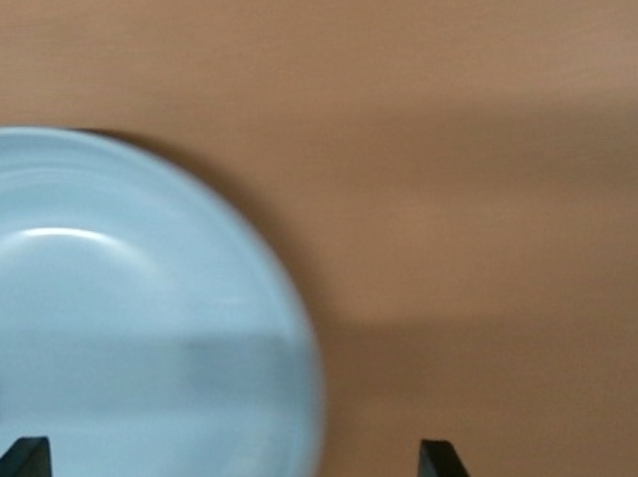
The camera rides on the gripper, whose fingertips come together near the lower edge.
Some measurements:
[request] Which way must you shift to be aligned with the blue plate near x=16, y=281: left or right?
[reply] left
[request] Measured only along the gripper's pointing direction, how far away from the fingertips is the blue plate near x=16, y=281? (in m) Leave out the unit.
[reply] 0.083
